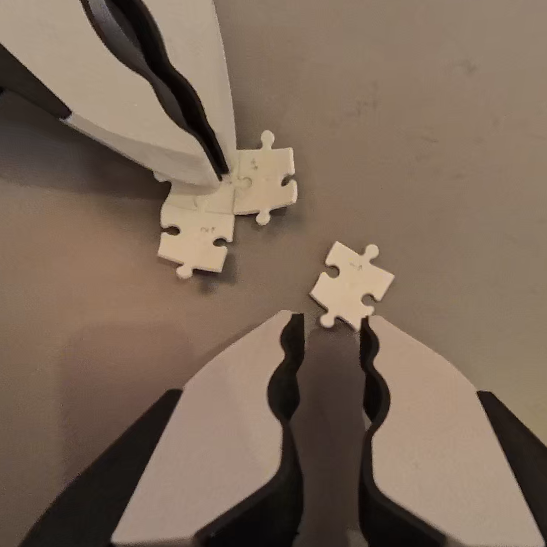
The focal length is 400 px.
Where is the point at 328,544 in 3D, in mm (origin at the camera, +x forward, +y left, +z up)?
(132, -20, -101)

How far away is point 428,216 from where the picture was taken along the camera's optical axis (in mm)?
172

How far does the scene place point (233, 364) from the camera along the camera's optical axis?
10.0 cm

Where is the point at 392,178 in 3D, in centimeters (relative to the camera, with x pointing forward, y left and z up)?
(17.9, -5.3, 3.9)

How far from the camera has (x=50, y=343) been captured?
0.172 m

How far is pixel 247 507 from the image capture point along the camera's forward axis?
62mm

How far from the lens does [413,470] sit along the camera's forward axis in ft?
0.214

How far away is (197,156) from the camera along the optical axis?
0.163 meters

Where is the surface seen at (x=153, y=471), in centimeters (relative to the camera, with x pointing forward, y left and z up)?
(7.2, 2.2, -3.7)

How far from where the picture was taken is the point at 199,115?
6.32 inches

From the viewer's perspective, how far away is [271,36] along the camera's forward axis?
0.209m

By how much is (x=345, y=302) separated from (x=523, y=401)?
0.082m

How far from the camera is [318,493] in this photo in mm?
139
